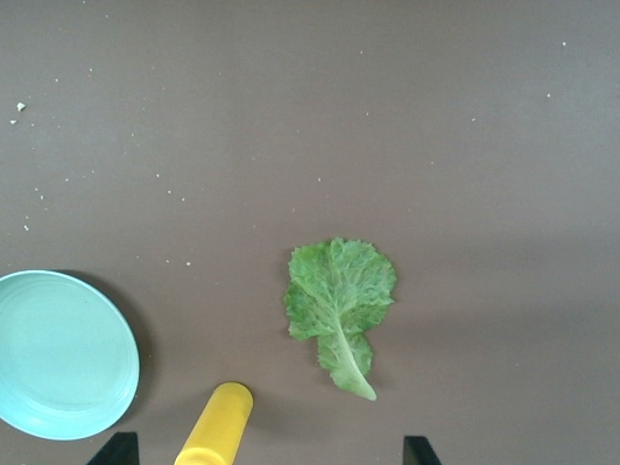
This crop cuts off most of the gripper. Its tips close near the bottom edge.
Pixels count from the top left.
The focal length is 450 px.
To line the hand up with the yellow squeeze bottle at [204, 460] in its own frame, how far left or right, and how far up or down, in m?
To center the yellow squeeze bottle at [204, 460] on the tool axis, the gripper moves 0.070 m left and 0.111 m down.
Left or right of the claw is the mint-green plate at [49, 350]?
Measured against the claw, the mint-green plate at [49, 350] lies left.
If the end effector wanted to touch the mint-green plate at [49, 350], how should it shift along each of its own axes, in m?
Using the gripper's own axes, the move from the fingertips to the mint-green plate at [49, 350] is 0.276 m left, 0.058 m down and 0.342 m forward.
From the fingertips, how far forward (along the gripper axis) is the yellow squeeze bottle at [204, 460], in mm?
Counting only the direction the gripper points, the yellow squeeze bottle at [204, 460] is ahead of the jaw tips by 195 mm.
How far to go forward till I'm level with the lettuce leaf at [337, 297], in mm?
Depth-wise, along the approach, the lettuce leaf at [337, 297] lies in front of the fingers by 299 mm.
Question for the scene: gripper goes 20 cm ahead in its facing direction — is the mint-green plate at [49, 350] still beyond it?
Yes
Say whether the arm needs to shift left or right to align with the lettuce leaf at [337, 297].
To bring the tool in line with the lettuce leaf at [337, 297], nudge it right.
